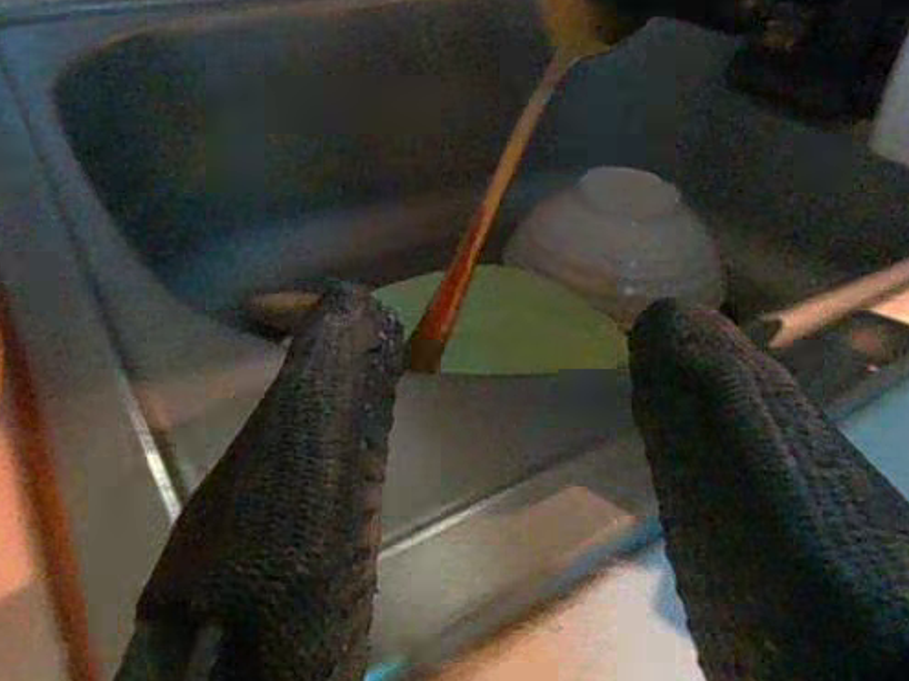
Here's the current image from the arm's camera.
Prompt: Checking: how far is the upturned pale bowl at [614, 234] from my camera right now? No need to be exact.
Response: 48 cm

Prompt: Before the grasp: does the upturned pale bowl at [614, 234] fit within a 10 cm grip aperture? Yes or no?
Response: No

